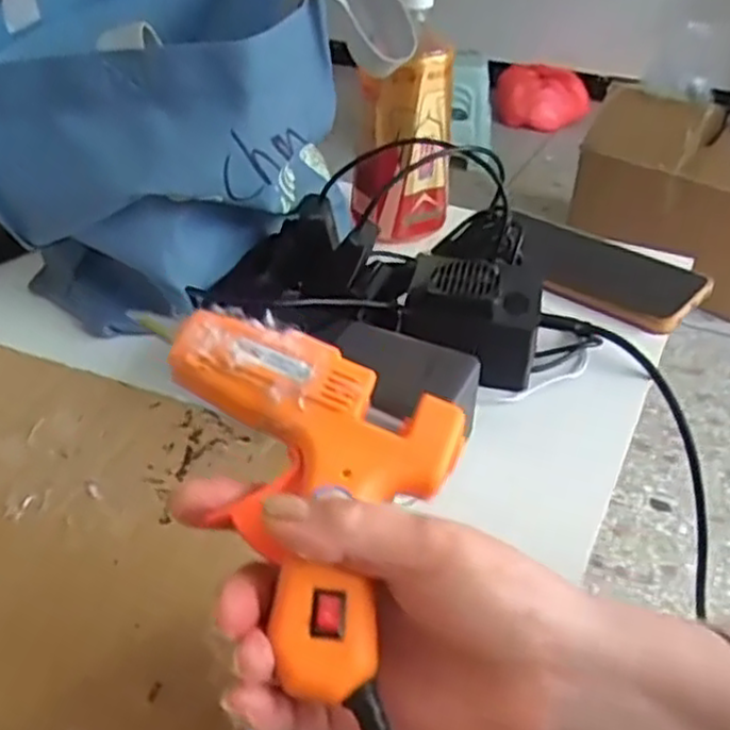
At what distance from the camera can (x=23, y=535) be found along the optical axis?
1.167ft

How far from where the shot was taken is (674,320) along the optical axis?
0.51 metres

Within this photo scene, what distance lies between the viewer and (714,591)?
4.381 feet

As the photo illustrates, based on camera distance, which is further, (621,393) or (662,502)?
(662,502)

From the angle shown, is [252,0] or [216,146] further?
[252,0]

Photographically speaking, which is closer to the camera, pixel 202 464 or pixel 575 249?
pixel 202 464

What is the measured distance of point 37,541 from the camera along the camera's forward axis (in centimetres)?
35.4

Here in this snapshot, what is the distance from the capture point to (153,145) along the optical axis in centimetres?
39.9

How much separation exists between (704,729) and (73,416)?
12.73 inches

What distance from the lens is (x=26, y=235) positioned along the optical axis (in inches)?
17.35

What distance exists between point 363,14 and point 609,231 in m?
1.99

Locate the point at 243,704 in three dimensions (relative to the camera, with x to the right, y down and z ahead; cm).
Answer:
(-3.6, 10.0, 23.3)

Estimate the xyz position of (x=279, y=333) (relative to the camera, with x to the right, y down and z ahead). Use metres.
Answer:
(-0.033, -0.012, 0.293)

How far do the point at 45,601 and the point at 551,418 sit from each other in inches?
11.16

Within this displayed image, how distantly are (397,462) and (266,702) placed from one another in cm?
8.9

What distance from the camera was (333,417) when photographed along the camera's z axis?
0.916 feet

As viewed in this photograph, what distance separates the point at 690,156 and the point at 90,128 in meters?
1.73

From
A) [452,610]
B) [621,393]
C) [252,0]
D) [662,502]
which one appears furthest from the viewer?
[662,502]

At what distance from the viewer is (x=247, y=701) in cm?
23.3

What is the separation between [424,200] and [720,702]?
0.40 m

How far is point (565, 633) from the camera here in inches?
9.91

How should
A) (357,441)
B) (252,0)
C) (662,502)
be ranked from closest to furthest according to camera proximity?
(357,441) → (252,0) → (662,502)

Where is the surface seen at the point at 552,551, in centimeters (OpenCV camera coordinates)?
(10.3, 10.2, 44.0)
